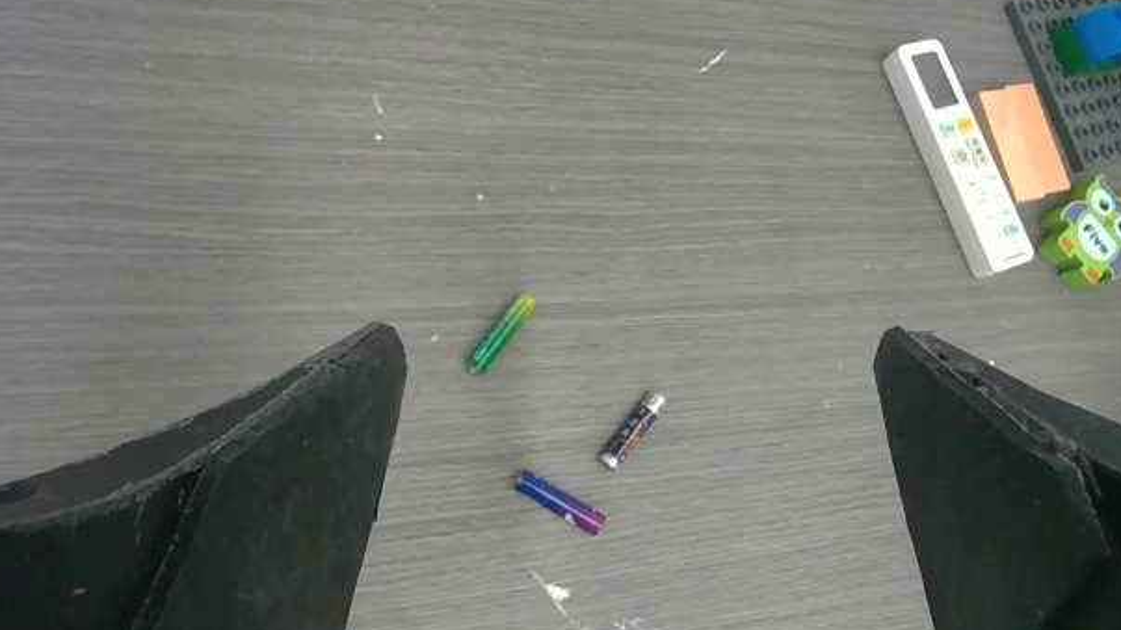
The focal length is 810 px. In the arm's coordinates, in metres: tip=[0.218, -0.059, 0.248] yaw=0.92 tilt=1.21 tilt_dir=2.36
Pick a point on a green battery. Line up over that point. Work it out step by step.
Green battery: at (523, 305)
Where the gripper would land: (490, 437)
Offset right in the image ≈ 0.010 m
Offset up in the image ≈ 0.061 m
Image right, in the arm's axes = (cos(yaw), sin(yaw)) = (cos(0.92), sin(0.92)) = (0.606, 0.796)
Image up, in the arm's axes = (-sin(yaw), cos(yaw)) = (-0.796, 0.606)
Move = offset right × image right + offset up × image up = 0.010 × (0.606, 0.796) + 0.061 × (-0.796, 0.606) = (-0.042, 0.045) m
New position = tip + move = (0.218, -0.059) + (-0.042, 0.045) = (0.176, -0.014) m
Distance to move = √((-0.042)² + 0.045²) = 0.062 m
Lined up already (within 0.02 m)? 0.062 ≥ 0.02, so no
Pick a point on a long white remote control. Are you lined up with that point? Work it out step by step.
Long white remote control: at (956, 155)
Where the gripper would land: (490, 437)
Offset right in the image ≈ 0.262 m
Offset up in the image ≈ 0.171 m
Image right, in the arm's axes = (cos(yaw), sin(yaw)) = (cos(0.92), sin(0.92)) = (0.606, 0.796)
Image up, in the arm's axes = (-sin(yaw), cos(yaw)) = (-0.796, 0.606)
Move = offset right × image right + offset up × image up = 0.262 × (0.606, 0.796) + 0.171 × (-0.796, 0.606) = (0.023, 0.312) m
New position = tip + move = (0.218, -0.059) + (0.023, 0.312) = (0.241, 0.253) m
Distance to move = √(0.023² + 0.312²) = 0.313 m
Lined up (within 0.02 m)? 0.313 ≥ 0.02, so no
